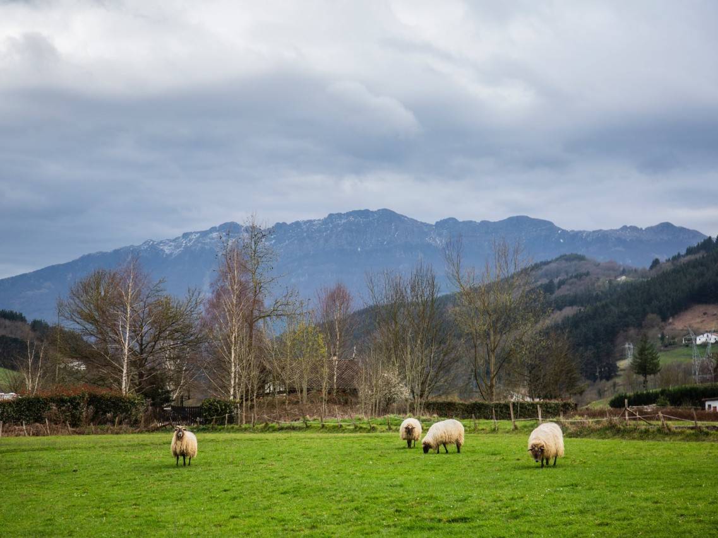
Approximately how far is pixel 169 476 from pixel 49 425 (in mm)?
28959

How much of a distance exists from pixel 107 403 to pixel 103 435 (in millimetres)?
7564

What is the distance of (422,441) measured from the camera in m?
28.2

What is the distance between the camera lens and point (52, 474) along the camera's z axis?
24086mm

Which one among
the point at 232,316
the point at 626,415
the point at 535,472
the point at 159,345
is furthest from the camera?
the point at 159,345

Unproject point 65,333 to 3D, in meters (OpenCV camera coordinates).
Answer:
(-33.51, 7.45, 71.13)

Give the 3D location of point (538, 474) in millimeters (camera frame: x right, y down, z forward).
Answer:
(5812, 6683, 20555)

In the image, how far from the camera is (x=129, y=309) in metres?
62.4

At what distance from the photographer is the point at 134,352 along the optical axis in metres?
66.5

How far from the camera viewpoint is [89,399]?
2027 inches

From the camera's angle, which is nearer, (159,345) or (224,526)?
(224,526)

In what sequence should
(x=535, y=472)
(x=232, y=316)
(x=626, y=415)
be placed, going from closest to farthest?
(x=535, y=472) → (x=626, y=415) → (x=232, y=316)

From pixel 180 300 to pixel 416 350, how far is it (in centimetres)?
2951

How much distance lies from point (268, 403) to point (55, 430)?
23.8m

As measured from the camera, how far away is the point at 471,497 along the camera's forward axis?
58.1 feet

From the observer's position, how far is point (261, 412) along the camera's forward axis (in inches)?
2477

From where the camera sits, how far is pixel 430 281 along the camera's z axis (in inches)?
3155

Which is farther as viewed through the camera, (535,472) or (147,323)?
(147,323)

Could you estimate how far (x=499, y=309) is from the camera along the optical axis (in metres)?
69.4

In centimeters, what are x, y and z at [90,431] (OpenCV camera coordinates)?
(-2040, 1235, 4732)

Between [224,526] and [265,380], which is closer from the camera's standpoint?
[224,526]

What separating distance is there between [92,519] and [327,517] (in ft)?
20.9

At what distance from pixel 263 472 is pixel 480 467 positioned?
8105 millimetres
